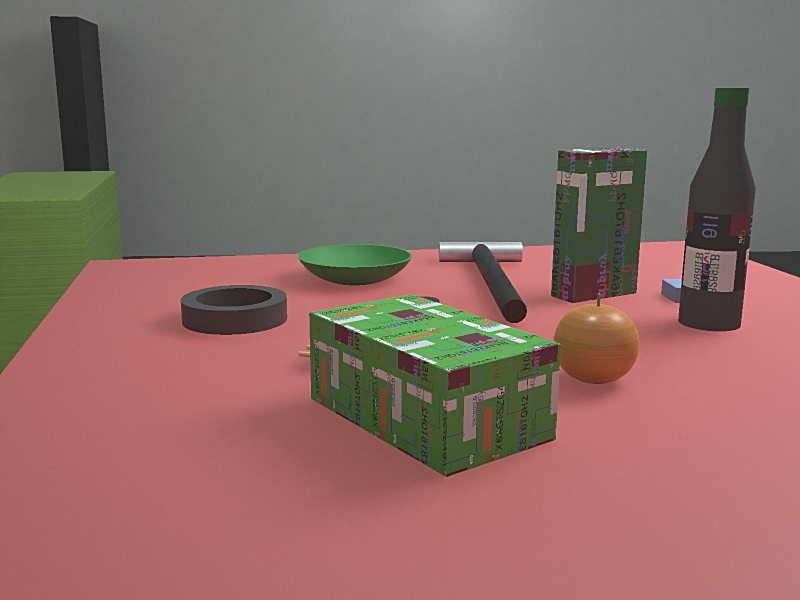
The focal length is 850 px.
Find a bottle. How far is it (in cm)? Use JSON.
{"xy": [719, 222], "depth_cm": 81.1}
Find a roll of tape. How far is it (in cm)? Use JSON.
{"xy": [237, 315], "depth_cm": 81.5}
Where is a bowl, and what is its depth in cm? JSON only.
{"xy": [355, 259], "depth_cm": 109.6}
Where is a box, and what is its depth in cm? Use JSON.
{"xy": [597, 223], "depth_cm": 93.0}
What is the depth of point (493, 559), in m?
0.438
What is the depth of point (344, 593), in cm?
40.8
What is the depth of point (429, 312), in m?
0.637
